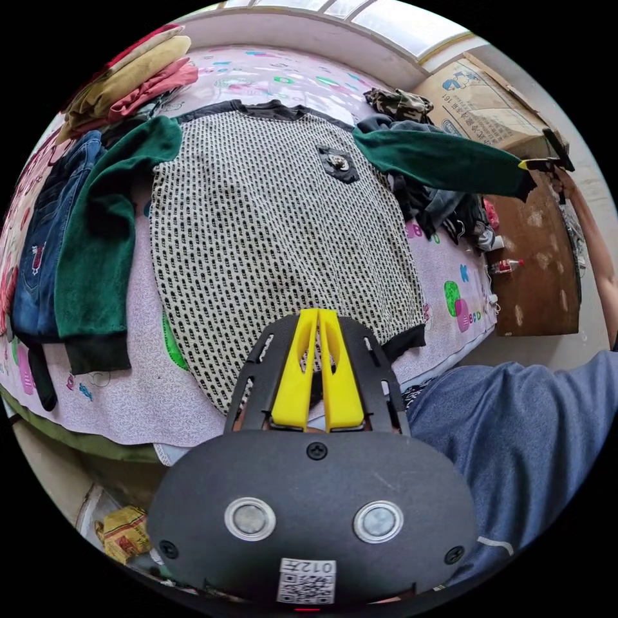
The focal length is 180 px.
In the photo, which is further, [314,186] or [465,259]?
[465,259]

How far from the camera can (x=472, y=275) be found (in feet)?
2.008

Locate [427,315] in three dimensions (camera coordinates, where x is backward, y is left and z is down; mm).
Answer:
(-426, -306, 2)

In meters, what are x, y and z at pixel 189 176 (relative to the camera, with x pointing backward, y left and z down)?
(-0.205, 0.203, -0.229)

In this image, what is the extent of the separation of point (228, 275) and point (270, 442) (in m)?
0.233

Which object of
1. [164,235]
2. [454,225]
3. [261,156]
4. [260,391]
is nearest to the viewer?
[260,391]

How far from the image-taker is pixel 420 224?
447 mm

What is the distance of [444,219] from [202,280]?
71.9 cm

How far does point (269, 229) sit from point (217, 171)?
0.146 m

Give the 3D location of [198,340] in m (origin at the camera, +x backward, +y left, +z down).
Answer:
(-0.211, 0.150, 0.033)

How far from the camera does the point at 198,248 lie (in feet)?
0.724

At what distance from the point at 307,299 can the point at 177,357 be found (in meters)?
0.208

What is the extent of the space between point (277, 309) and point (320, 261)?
0.359ft

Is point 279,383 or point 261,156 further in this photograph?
point 261,156

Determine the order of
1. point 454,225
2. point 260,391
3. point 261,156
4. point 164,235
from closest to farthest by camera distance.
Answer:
point 260,391 < point 164,235 < point 261,156 < point 454,225

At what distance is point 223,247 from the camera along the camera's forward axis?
0.237m

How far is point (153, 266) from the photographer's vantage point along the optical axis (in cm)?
18.5

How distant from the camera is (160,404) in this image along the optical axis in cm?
19.0

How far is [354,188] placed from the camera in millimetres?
345

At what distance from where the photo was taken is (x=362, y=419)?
0.063 m

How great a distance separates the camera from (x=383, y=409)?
0.064 meters

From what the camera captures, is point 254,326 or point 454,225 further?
point 454,225

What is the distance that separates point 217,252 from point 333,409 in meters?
0.257
